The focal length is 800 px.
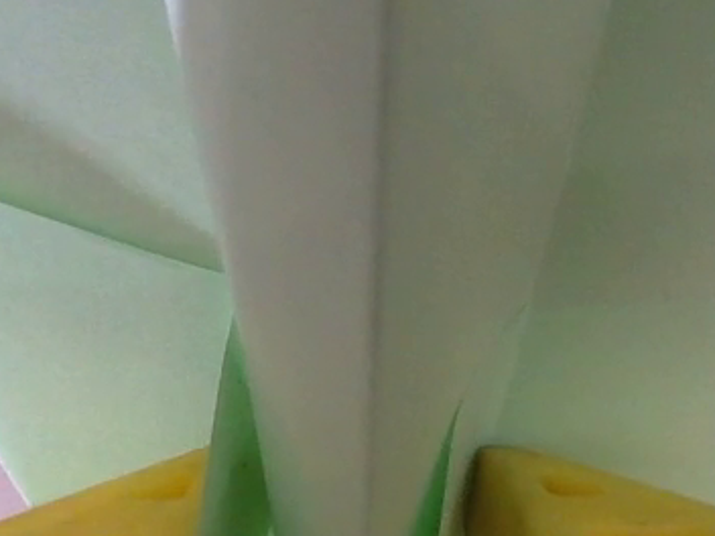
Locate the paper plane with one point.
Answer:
(372, 108)

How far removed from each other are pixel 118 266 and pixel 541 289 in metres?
0.047

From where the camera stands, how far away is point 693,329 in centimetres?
9.0

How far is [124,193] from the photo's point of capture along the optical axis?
0.281 feet

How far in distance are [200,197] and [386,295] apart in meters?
0.023

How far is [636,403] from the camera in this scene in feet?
0.308

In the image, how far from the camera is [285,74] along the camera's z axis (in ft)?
0.264

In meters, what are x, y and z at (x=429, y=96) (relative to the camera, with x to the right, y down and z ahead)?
(0.007, -0.018, 0.081)

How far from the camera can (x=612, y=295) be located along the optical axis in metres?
0.089

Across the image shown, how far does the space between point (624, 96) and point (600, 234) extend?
1.5cm

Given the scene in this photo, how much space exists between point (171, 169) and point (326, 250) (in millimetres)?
19

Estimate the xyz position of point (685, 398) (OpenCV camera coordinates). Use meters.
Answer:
(0.038, 0.015, 0.093)

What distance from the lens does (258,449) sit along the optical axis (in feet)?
0.311

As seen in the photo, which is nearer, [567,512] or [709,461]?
[567,512]

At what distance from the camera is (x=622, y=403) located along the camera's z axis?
0.308ft

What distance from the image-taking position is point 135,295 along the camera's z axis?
0.090m
